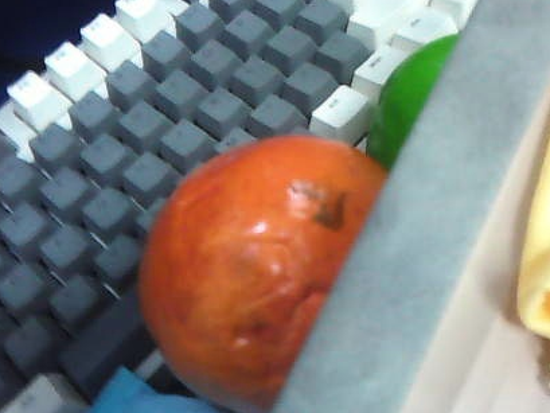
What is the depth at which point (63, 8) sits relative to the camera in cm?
29.1

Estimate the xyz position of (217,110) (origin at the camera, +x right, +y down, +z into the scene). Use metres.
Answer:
(-0.022, -0.036, 0.233)

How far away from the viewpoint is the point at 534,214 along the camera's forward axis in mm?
133

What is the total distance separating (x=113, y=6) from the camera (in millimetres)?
282

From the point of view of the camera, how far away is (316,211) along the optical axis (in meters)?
0.141

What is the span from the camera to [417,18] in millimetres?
240

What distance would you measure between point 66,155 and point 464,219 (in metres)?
0.188

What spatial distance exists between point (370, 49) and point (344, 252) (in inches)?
5.00

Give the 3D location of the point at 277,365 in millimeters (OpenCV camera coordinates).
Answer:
(1, 36, 136)

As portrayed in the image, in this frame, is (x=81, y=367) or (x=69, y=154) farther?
(x=69, y=154)

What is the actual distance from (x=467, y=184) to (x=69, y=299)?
160 millimetres

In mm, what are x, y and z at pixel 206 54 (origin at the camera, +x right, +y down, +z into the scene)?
(-27, -60, 248)

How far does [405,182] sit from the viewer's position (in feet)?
0.282

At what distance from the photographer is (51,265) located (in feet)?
0.713

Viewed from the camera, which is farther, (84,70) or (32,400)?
(84,70)

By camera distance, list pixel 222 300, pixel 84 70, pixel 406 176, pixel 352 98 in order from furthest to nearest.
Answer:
pixel 84 70
pixel 352 98
pixel 222 300
pixel 406 176

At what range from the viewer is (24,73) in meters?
0.285

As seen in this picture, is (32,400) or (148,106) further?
(148,106)

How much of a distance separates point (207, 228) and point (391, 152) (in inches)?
2.74

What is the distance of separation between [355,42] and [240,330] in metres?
0.143

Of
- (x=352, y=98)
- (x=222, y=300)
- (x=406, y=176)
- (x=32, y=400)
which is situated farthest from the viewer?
(x=352, y=98)

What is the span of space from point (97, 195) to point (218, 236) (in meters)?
0.101

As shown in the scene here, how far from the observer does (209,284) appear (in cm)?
13.8
